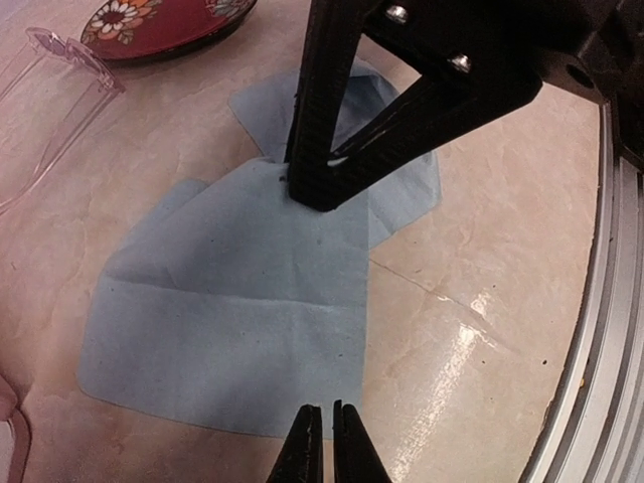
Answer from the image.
Query: How should I move, left or right, to get my gripper in line with the red flowered dish at column 166, row 20?
Result: left
Query: How far to go forward till I'm level with the red flowered dish at column 166, row 20?
Result: about 23.7 cm
